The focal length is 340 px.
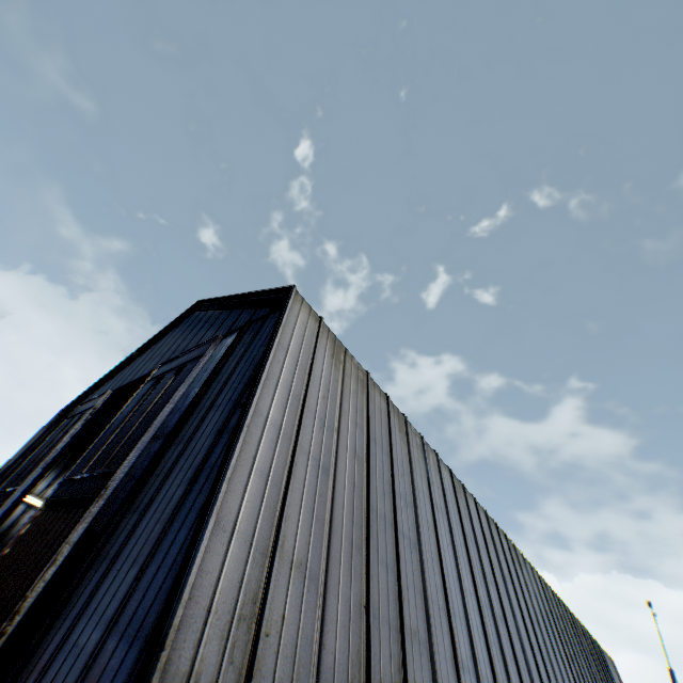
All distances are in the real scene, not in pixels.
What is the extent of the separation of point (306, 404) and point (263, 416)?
1.52 m

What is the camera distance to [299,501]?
6871 mm

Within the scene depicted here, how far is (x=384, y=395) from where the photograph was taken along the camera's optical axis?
13.5 meters

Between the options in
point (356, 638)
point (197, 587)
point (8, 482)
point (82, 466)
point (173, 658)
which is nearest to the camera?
point (173, 658)

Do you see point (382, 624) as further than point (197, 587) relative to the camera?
Yes

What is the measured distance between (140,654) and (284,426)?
402 centimetres

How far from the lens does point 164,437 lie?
9398 mm

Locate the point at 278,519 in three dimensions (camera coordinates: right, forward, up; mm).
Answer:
(-1154, 6207, -3230)

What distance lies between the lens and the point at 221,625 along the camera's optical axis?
4586 mm

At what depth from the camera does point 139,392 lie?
47.0 ft

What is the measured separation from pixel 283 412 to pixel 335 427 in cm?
211

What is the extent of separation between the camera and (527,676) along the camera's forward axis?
42.5 feet

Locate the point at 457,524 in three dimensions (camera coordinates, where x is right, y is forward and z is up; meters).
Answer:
(4.70, 13.85, -7.42)

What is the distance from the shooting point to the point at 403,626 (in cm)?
774

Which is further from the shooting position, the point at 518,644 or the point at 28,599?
the point at 518,644

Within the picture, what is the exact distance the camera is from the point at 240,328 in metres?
12.4

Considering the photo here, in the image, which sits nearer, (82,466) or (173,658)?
(173,658)

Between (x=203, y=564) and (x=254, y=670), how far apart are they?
1.52 m

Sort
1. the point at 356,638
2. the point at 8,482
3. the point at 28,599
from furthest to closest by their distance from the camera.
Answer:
1. the point at 8,482
2. the point at 28,599
3. the point at 356,638

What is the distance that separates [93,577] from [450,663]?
8.84 meters

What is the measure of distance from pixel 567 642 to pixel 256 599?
25113mm

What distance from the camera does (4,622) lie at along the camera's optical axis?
23.0 ft

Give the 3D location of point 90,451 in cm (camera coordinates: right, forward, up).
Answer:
(-909, 1235, -399)
